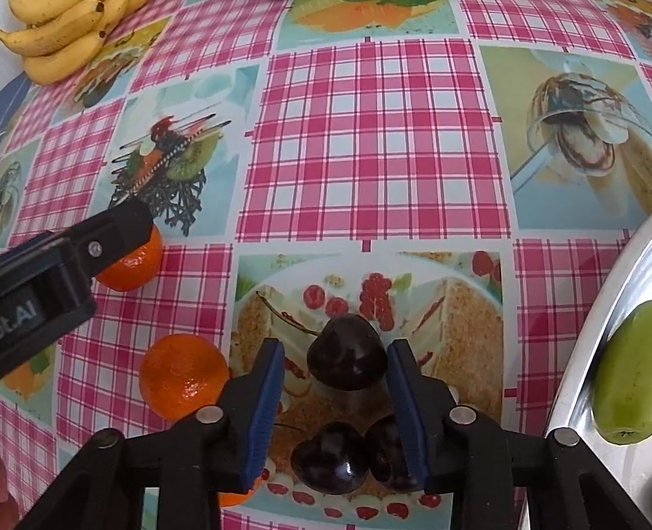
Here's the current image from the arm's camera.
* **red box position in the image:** no red box in view
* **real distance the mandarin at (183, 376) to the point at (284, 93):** 15.6 cm
